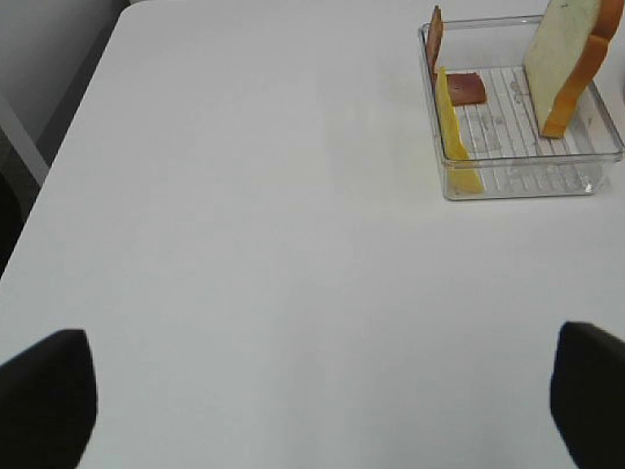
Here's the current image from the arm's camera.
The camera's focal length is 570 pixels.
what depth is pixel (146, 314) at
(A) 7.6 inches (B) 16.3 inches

B

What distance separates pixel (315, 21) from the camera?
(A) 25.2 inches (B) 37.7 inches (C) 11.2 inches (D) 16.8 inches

A

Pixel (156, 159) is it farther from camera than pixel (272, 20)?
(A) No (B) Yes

A

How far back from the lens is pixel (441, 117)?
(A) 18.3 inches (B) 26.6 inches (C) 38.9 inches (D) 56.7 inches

A

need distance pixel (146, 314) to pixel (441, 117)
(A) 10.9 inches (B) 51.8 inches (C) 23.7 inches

A

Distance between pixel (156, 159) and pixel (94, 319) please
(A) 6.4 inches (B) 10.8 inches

A

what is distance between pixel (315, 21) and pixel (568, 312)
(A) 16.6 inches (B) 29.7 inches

A

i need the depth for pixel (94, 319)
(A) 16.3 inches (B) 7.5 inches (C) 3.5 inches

A

